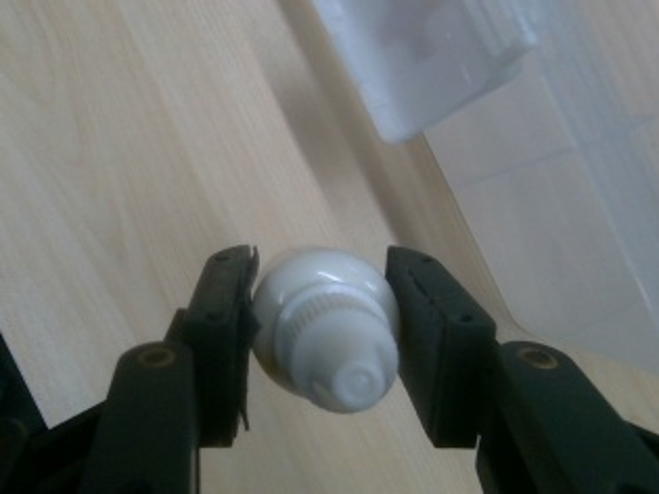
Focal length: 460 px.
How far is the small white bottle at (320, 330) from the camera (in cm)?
8.7
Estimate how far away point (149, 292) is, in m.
0.207
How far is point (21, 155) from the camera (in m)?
0.203
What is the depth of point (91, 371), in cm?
20.4
